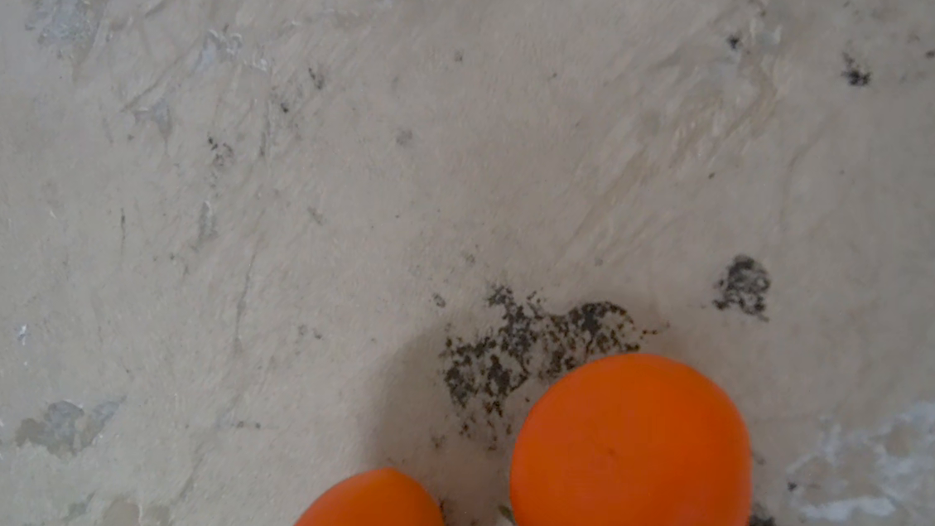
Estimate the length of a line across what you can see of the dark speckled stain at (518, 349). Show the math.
True size ≈ 4.0 cm
Edge pixels: (450, 397), (590, 301)
Apparent size = √((590 - 450)² + (397 - 301)²) = 170 px
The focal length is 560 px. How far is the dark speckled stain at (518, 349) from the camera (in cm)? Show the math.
Distance from the camera = focal length × true size / apparent size = 560 × 4.0 / 170 = 13.2 cm
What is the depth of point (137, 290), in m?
0.165
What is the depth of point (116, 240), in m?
0.168
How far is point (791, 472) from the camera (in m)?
0.115
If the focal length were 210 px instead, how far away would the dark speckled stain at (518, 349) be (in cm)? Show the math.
Distance from the camera = focal length × true size / apparent size = 210 × 4.0 / 170 = 4.9 cm
